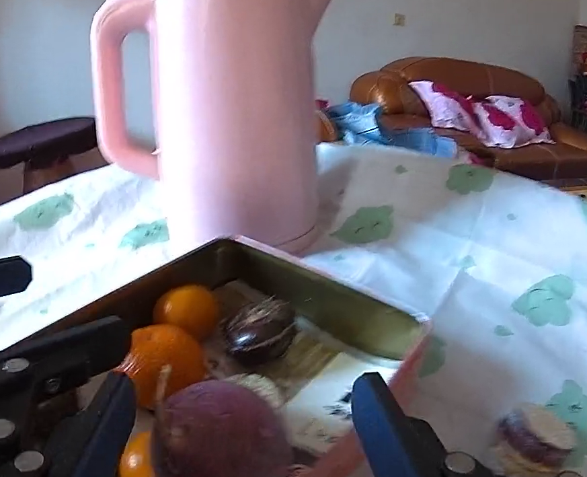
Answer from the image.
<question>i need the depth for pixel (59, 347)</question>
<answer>~0.4 feet.</answer>
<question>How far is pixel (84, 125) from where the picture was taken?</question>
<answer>~5.7 feet.</answer>
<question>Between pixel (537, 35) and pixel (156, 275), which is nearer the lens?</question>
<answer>Pixel (156, 275).</answer>
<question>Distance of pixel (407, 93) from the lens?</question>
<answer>~7.7 feet.</answer>
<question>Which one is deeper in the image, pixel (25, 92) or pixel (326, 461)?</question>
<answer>Pixel (25, 92).</answer>
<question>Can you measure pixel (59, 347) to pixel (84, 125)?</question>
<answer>~6.4 feet.</answer>
